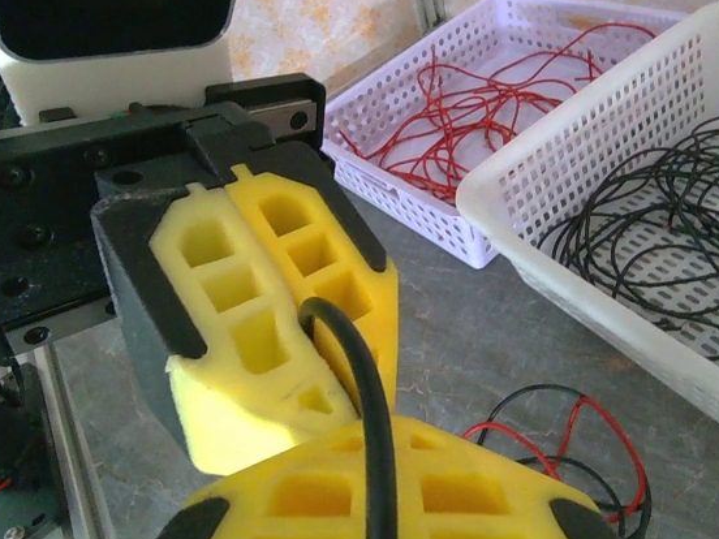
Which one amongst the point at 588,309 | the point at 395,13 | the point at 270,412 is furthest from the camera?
the point at 395,13

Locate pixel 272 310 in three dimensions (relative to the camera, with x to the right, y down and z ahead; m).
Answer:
(-0.017, 0.008, 0.100)

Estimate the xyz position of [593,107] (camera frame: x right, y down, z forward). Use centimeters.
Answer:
(19.1, -13.3, 40.0)

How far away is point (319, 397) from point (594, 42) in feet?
2.00

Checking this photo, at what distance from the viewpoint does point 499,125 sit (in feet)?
1.83

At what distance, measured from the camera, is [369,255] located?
0.11 meters

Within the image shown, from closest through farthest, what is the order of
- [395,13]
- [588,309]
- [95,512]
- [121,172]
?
[121,172] < [588,309] < [95,512] < [395,13]

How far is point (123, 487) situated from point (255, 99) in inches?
15.43

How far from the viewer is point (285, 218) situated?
4.60 inches

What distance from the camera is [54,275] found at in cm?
12.6

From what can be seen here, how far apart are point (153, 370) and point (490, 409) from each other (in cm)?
31.1

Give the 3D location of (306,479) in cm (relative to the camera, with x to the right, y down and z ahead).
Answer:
(-0.7, 2.9, 7.2)

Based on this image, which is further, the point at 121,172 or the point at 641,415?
the point at 641,415

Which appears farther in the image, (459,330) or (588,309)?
(459,330)

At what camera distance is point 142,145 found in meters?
0.12

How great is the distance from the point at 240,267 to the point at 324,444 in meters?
0.04

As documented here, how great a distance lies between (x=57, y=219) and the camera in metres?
0.12

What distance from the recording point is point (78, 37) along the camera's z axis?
0.11m

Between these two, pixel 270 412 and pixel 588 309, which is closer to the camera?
pixel 270 412

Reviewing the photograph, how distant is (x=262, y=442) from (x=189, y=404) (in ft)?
0.05

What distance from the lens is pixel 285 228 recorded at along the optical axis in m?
0.12

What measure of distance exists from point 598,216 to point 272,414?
0.42 meters

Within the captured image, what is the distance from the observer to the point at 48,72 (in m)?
0.12
